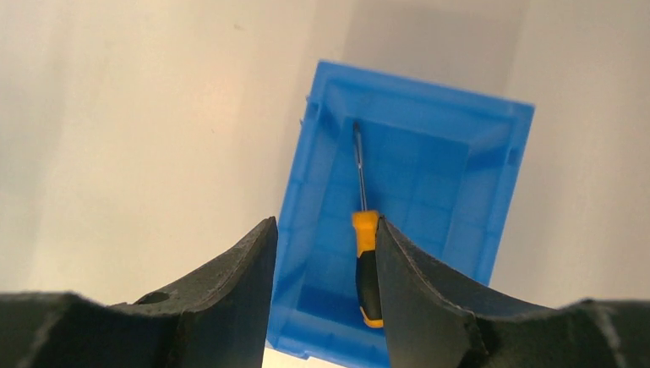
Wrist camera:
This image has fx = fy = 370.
<question>What's the distance to pixel column 462, row 153 from the camera position, in metres? Number only.</question>
<answer>0.349</answer>
<question>Judging from the image, how far is pixel column 226, row 139 from pixel column 468, row 147, in metres? Number only.</question>
<answer>0.246</answer>
<question>In this photo, does pixel column 433, row 365 lie less than 0.05 metres from the point the shot was taken from? Answer yes or no.</question>
<answer>no</answer>
